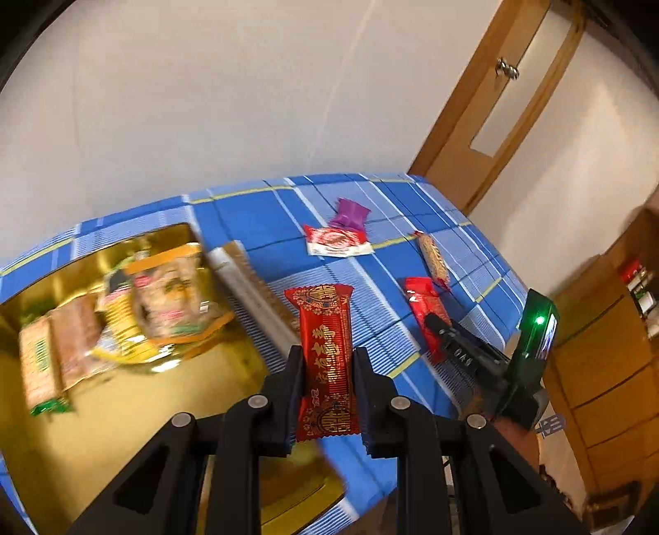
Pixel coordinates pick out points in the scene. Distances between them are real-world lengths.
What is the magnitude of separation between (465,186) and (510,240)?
0.600 metres

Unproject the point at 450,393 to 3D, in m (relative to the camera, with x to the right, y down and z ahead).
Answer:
(0.149, 0.129, 0.255)

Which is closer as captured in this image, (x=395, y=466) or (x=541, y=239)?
(x=395, y=466)

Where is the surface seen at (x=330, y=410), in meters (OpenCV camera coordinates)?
(0.002, 0.055, 0.102)

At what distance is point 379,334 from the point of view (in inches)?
10.87

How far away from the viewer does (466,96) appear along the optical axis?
0.495 metres

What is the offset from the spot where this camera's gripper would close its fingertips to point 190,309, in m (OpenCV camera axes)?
(-0.113, -0.014, 0.059)

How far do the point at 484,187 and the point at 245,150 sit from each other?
4.743ft

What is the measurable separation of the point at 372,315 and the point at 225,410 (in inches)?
7.40

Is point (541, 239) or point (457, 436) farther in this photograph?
point (541, 239)

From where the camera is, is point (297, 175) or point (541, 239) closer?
point (297, 175)

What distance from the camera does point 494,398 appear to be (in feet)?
0.555

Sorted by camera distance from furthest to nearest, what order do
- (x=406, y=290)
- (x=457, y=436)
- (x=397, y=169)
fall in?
(x=397, y=169)
(x=406, y=290)
(x=457, y=436)

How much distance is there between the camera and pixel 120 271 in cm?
17.5

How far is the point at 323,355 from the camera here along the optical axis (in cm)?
10.9

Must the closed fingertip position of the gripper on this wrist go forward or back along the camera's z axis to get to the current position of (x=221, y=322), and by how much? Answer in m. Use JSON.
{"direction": "forward", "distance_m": 0.068}

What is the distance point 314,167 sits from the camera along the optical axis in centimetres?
47.5

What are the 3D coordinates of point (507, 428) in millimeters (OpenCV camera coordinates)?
(155, 122, 147)

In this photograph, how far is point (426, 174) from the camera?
751 millimetres

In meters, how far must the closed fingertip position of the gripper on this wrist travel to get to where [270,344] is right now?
0.113

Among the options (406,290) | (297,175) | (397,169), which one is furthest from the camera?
(397,169)

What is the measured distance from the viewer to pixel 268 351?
22.5 centimetres

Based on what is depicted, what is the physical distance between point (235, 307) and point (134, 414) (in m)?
0.146

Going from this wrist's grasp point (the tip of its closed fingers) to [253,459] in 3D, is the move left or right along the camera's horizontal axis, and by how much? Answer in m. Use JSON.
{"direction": "left", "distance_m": 0.019}

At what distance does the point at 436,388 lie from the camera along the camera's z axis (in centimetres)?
25.4

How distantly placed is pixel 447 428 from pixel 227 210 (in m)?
0.338

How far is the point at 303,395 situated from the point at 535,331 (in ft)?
0.647
